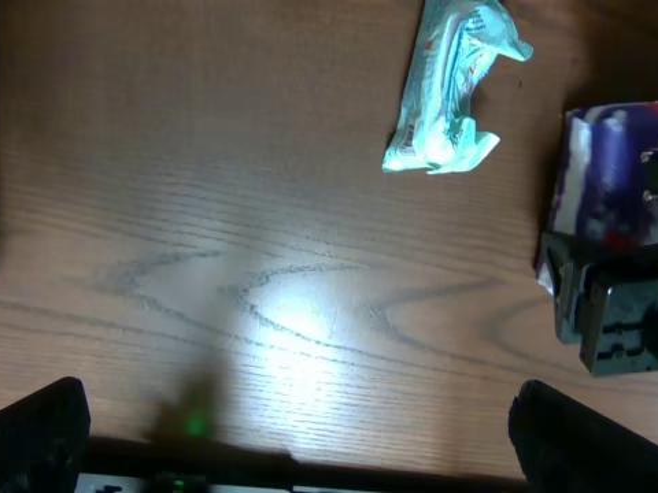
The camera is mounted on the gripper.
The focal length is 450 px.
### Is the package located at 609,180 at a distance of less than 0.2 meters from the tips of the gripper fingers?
no

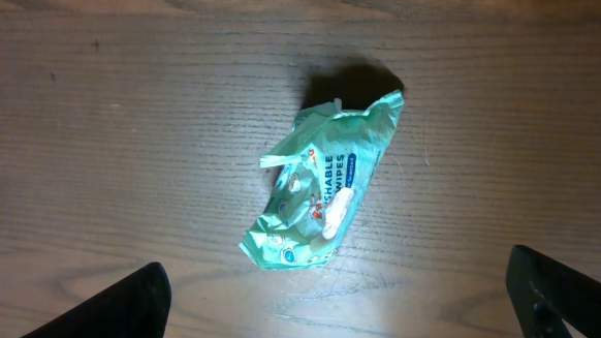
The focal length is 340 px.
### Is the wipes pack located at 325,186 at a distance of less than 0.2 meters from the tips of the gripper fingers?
yes

